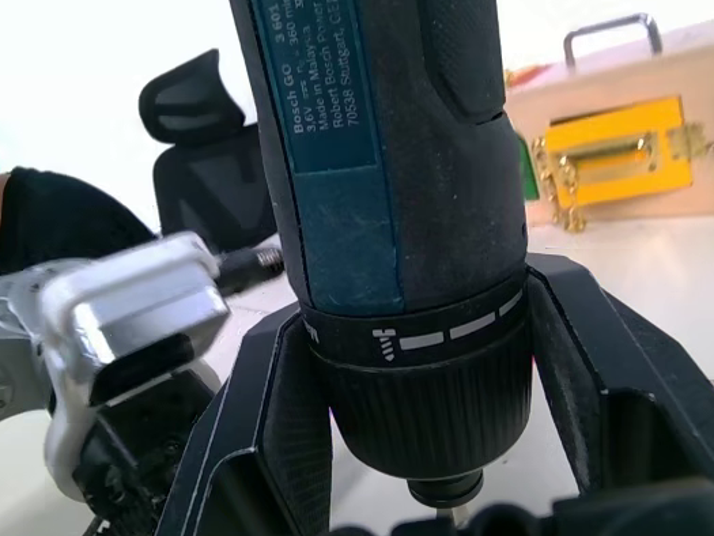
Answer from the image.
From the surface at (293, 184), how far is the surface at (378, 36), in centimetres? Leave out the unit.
2.2

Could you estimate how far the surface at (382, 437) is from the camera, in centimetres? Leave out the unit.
8.3

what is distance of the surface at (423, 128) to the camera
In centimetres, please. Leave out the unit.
6.5

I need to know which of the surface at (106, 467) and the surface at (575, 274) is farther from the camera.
surface at (106, 467)

